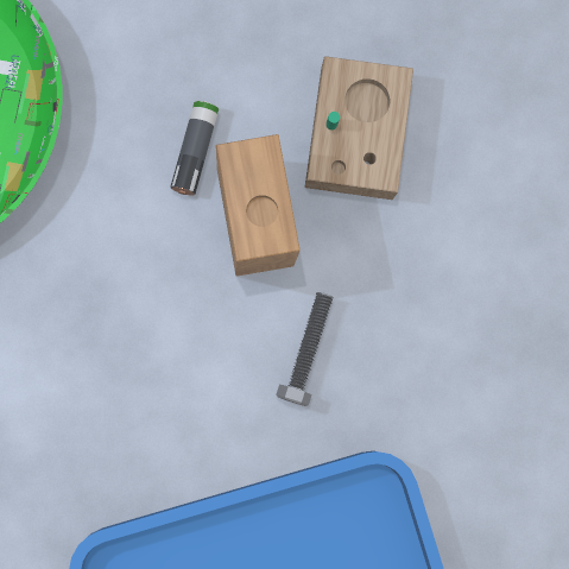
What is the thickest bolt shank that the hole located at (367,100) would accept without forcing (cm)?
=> 2.4 cm
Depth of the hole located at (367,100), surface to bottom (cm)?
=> 0.7 cm
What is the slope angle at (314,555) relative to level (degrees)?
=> 0°
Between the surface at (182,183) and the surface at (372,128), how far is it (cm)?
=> 10.6 cm
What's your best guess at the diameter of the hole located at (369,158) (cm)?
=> 0.7 cm
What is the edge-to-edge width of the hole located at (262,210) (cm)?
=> 1.6 cm
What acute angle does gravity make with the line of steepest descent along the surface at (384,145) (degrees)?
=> 90°
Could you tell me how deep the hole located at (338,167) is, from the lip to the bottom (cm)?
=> 0.5 cm
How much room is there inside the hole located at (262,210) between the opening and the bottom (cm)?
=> 0.4 cm
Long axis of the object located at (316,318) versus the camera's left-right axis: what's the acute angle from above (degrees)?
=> 73°
